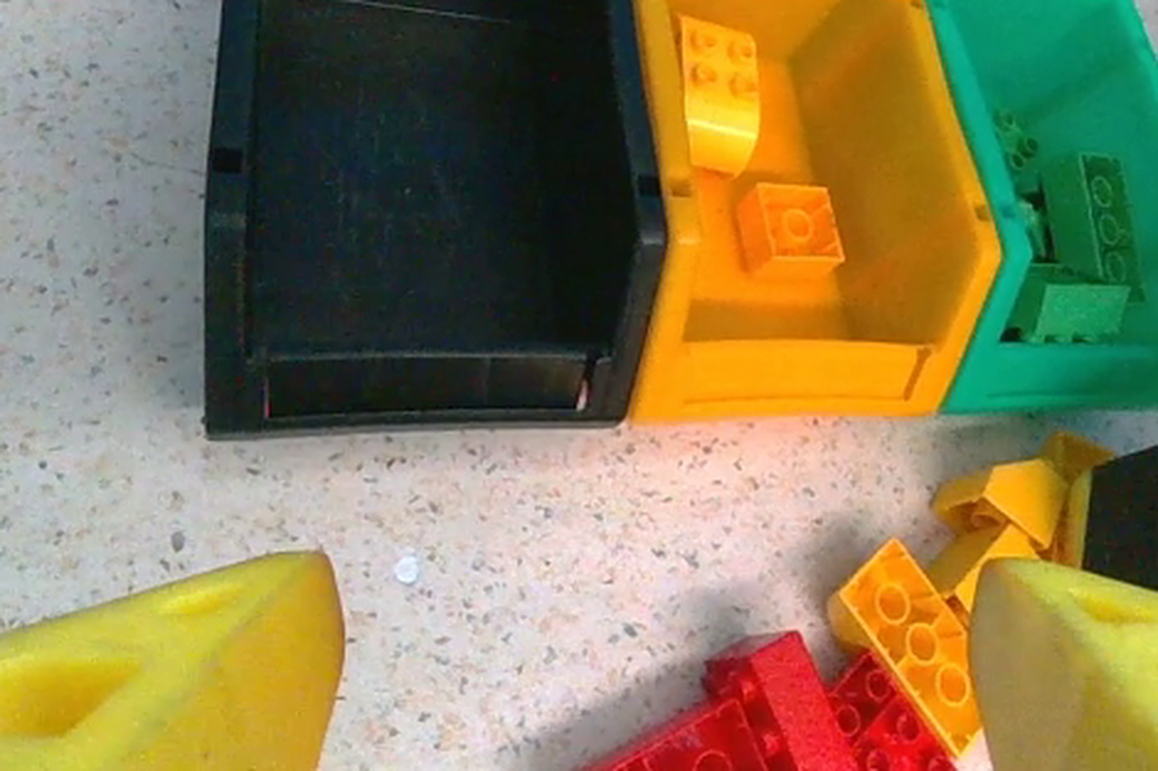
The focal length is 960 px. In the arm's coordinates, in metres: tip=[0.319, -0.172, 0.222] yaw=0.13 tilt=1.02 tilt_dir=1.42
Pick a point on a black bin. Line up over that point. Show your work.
Black bin: at (434, 245)
Going straight down, the gripper lands at: (349, 702)
Gap right in the image ≈ 0.007 m
Gap up in the image ≈ 0.142 m
Image right, in the arm's axes = (cos(yaw), sin(yaw)) = (cos(0.13), sin(0.13)) = (0.992, 0.130)
Image up, in the arm's axes = (-sin(yaw), cos(yaw)) = (-0.130, 0.992)
Move = gap right × image right + gap up × image up = 0.007 × (0.992, 0.130) + 0.142 × (-0.130, 0.992) = (-0.012, 0.142) m
New position = tip + move = (0.319, -0.172) + (-0.012, 0.142) = (0.307, -0.030) m
Distance to move = √((-0.012)² + 0.142²) = 0.143 m
Already lined up (within 0.02 m)? 0.143 ≥ 0.02, so no
